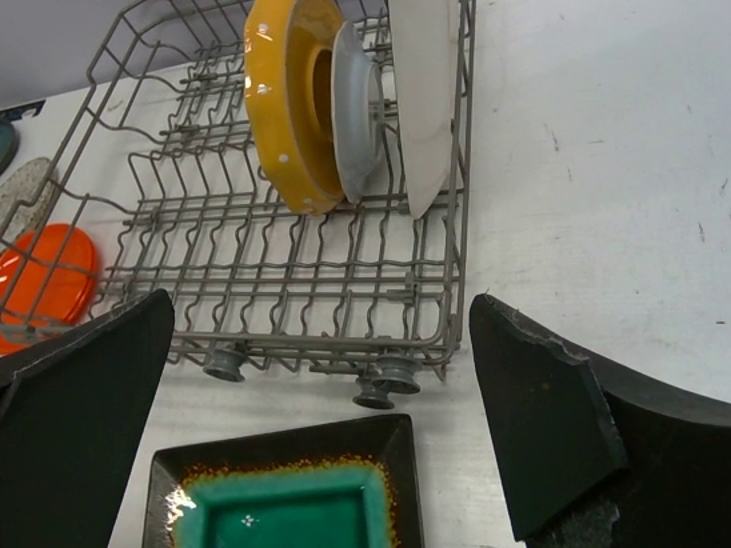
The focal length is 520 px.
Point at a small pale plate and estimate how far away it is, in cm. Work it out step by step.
Pixel: (358, 95)
Edges: (357, 34), (357, 200)
Size in the image = 200 - 34 = 166 px
Physical size ≈ 13.3 cm
Depth = focal length × physical size / size in the image = 520 × 13.3 / 166 = 41.7 cm
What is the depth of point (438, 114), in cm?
35.8
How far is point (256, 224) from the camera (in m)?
0.517
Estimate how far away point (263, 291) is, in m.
0.473
